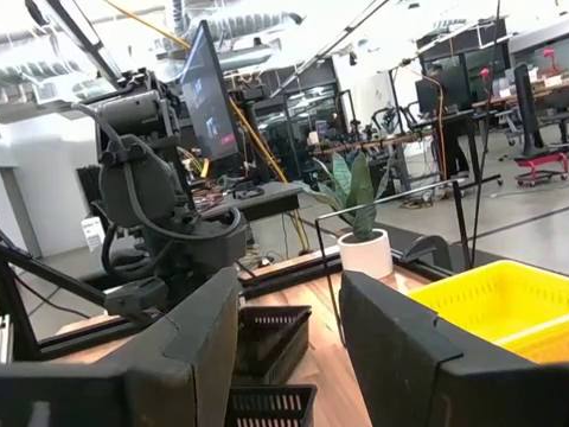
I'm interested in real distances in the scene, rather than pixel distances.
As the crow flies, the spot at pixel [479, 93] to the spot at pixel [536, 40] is 1.0 m.
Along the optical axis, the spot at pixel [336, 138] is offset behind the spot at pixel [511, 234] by 1.9 m.
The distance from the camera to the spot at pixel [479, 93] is 4.6 m.
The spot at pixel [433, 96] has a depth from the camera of 4.5 m.
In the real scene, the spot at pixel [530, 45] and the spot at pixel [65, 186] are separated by 6.0 m, point to point.
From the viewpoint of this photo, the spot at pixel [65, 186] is 4.7 m away.
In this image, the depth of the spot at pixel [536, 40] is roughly 4.8 m.
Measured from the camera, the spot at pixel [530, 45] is 4.8 m away.
